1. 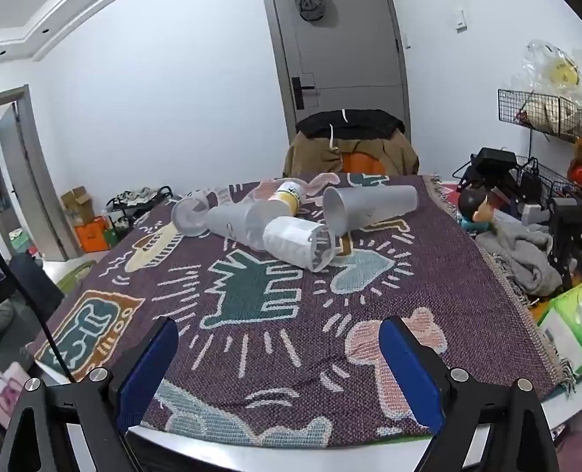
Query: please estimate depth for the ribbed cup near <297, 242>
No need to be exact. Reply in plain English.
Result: I'd estimate 0.37 m.
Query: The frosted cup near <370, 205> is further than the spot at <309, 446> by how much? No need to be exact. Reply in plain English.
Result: That's about 0.27 m.
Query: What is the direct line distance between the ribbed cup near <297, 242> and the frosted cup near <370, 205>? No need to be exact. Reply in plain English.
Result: Close to 0.16 m.
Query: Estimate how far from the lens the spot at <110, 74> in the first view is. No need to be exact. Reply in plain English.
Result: I'd say 1.52 m.
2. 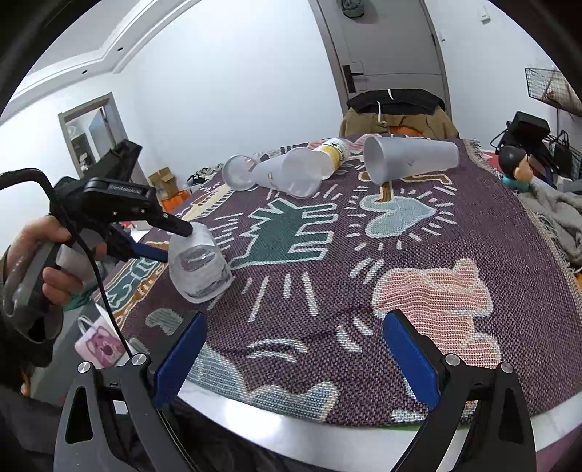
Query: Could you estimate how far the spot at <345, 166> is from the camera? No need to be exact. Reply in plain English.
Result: I'd estimate 0.46 m.
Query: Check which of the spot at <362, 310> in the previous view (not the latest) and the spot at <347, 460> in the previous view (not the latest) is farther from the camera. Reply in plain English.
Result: That would be the spot at <362, 310> in the previous view (not the latest).
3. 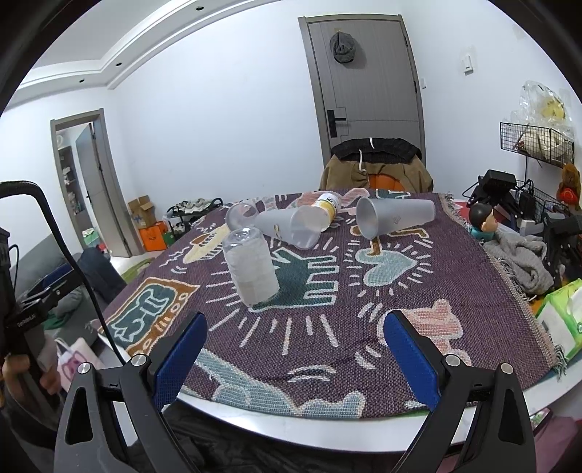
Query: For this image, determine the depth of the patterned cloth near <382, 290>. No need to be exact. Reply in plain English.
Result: Close to 0.30 m.
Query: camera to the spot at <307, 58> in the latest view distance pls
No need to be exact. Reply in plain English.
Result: 1.31 m from the camera.
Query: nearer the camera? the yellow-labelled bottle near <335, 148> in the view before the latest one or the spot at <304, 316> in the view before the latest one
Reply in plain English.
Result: The spot at <304, 316> in the view before the latest one is in front.
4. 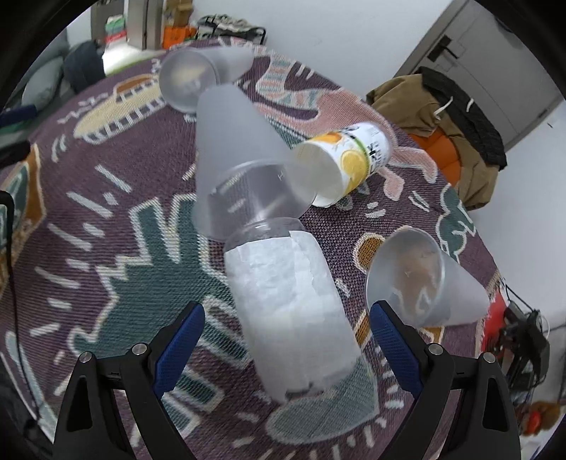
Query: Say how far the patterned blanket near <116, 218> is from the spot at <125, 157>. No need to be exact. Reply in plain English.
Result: Approximately 0.07 m.
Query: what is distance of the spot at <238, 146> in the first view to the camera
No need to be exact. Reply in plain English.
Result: Maybe 1.86 m.
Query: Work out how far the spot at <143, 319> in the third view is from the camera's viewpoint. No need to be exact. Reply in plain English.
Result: Approximately 0.32 m.
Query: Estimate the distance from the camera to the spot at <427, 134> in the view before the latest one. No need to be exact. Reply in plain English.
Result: Somewhere near 1.38 m.
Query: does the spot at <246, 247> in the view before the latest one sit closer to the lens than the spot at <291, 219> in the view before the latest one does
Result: yes
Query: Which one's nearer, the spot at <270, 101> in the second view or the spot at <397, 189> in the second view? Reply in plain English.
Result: The spot at <397, 189> in the second view is the nearer one.
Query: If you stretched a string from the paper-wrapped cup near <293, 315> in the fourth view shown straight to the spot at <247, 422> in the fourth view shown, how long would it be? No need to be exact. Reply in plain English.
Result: ~0.11 m
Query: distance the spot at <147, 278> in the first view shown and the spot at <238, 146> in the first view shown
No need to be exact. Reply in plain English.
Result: It's about 1.61 m.
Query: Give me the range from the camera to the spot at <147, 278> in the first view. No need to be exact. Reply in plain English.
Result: The depth is 0.42 m.
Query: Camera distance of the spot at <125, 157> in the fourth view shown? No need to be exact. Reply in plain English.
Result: Around 0.17 m.
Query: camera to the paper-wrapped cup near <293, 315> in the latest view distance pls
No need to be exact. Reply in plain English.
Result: The paper-wrapped cup near <293, 315> in the latest view sits about 0.11 m away.
